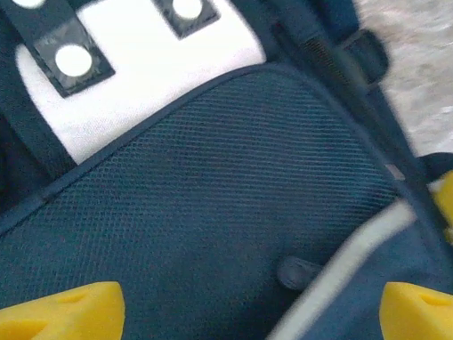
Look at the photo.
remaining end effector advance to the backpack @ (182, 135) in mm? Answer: 66 millimetres.
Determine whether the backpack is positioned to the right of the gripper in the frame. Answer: No.
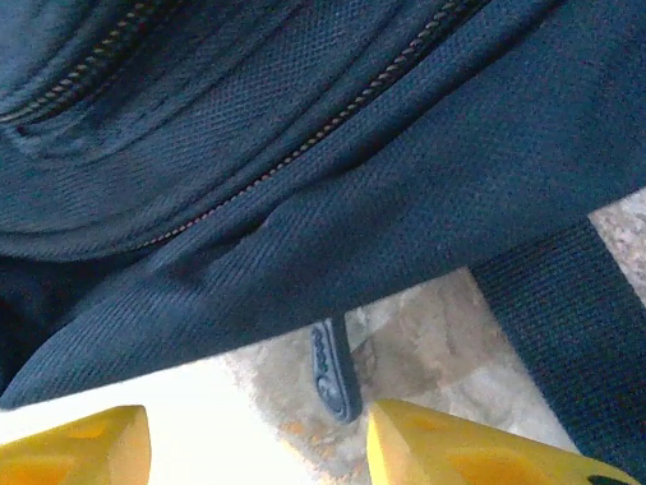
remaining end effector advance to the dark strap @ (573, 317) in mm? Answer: 11 millimetres.
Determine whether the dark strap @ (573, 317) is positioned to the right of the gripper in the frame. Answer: Yes.
